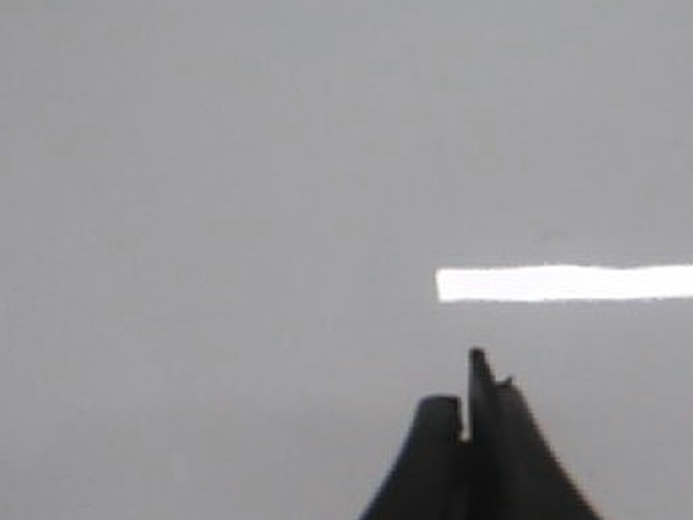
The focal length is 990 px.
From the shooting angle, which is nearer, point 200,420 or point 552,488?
point 552,488

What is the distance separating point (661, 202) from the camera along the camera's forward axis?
33.2cm

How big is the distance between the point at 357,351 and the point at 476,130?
88mm

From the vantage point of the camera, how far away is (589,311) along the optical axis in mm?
334

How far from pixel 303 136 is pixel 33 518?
0.160 meters

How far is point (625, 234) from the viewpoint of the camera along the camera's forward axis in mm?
333

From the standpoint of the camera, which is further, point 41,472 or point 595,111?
point 41,472

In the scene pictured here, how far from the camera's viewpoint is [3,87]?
378 millimetres

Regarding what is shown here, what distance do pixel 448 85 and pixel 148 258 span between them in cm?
12.3

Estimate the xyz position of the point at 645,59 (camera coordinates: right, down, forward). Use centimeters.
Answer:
(10.5, -7.0, 33.6)

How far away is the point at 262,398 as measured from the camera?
0.352m

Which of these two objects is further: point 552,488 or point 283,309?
point 283,309

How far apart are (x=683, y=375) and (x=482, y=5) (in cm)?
14.7

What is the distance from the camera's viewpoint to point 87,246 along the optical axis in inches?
14.47

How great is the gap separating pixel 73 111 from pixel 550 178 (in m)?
0.175

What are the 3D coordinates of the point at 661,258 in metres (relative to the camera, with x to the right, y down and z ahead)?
(0.107, 0.000, 0.331)

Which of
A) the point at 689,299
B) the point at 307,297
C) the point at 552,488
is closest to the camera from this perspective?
the point at 552,488

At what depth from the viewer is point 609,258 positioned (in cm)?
33.4

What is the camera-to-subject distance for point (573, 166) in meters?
0.338

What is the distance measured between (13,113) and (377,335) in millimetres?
157

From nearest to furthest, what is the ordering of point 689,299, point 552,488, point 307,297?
point 552,488 → point 689,299 → point 307,297

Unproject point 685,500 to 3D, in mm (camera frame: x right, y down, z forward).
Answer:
(112, 80, 325)

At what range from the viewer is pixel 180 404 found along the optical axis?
1.171 ft
